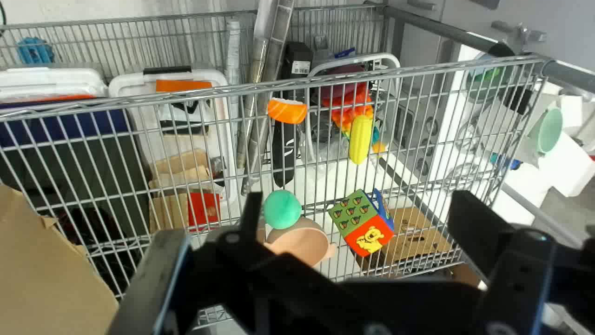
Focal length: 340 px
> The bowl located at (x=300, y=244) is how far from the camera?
67.3 cm.
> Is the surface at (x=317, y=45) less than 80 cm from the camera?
No.
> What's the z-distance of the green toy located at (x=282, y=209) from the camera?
59.5 cm.
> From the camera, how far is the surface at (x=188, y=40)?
100.4 cm.
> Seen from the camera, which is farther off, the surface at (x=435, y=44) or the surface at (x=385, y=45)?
The surface at (x=385, y=45).
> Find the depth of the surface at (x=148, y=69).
85.7 cm.
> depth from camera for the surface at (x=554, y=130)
86.0 cm.
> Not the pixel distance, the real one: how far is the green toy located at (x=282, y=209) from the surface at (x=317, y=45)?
67.5 cm.
